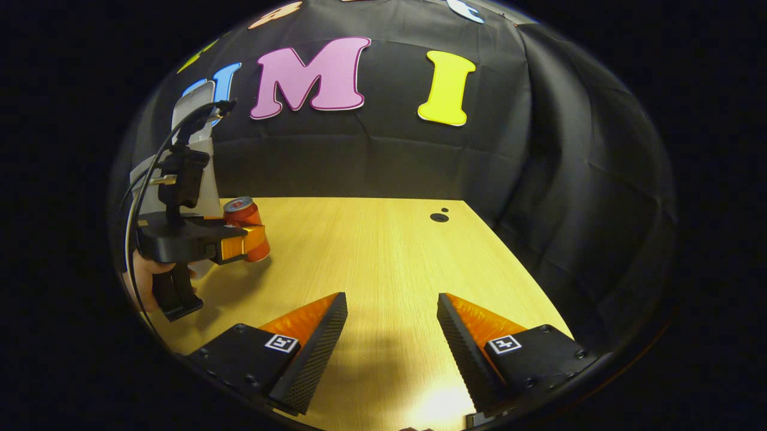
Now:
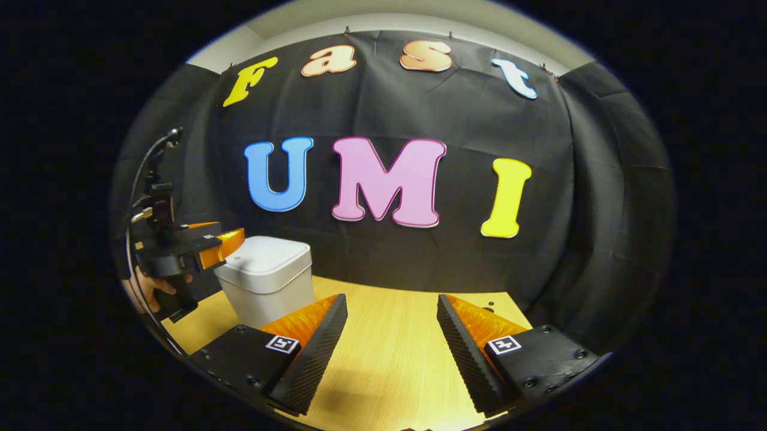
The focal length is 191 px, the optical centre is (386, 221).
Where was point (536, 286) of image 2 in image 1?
[499, 196]
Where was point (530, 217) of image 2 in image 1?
[480, 114]
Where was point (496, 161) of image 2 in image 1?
[431, 52]
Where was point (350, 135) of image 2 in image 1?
[276, 49]
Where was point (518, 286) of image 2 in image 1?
[477, 194]
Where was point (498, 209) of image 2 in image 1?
[437, 93]
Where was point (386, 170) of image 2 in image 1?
[305, 64]
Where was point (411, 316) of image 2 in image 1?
[342, 221]
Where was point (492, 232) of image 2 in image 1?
[433, 116]
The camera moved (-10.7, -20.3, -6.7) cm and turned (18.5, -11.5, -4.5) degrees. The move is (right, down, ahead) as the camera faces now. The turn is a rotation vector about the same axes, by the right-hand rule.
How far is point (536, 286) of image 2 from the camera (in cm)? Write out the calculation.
Same point in image 1: (499, 196)
Lens distortion: too large to triangulate
Depth ≈ 63.0 cm
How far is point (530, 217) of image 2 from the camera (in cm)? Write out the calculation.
Same point in image 1: (480, 114)
Lens distortion: too large to triangulate
Depth ≈ 55.2 cm
